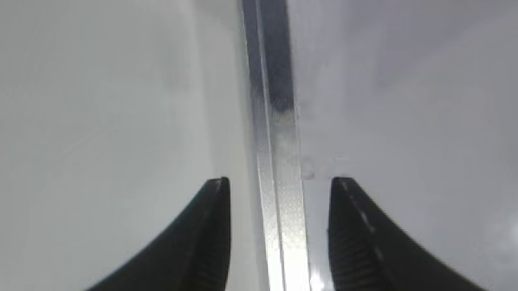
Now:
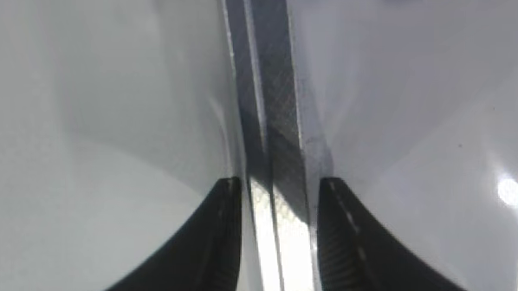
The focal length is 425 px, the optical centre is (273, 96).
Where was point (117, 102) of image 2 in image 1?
[153, 64]
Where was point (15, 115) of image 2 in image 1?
[79, 70]
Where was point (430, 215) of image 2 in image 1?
[394, 170]
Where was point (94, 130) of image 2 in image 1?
[135, 85]
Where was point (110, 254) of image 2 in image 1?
[138, 188]
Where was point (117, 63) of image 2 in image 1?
[155, 34]
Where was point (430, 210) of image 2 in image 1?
[394, 166]
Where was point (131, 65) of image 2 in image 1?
[165, 36]
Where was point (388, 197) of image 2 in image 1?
[359, 152]
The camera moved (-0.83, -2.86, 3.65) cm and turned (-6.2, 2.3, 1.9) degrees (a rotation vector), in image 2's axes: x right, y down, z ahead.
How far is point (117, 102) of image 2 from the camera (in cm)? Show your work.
Match in image 1: (153, 64)
Lens distortion: small
Corrected for the turn = (153, 64) rotated by (6.2, -2.3, -1.9) degrees = (131, 21)
Shift in y = 21 - 102 = -81 px
Pixels from centre = 21 - 96 = -75 px
Depth = (focal length × move down - pixels from centre × move ahead) / shift = (425 × (-2.86) - (-75) × 3.65) / (-81) = (-1215.5 - (-273.75)) / (-81) = -941.75 / (-81) = 11.6 cm
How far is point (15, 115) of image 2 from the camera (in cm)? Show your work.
Match in image 1: (79, 70)
Lens distortion: small
Corrected for the turn = (79, 70) rotated by (6.2, -2.3, -1.9) degrees = (54, 29)
Shift in y = 29 - 115 = -86 px
Pixels from centre = 29 - 96 = -67 px
Depth = (focal length × move down - pixels from centre × move ahead) / shift = (425 × (-2.86) - (-67) × 3.65) / (-86) = (-1215.5 - (-244.55)) / (-86) = -970.95 / (-86) = 11.3 cm
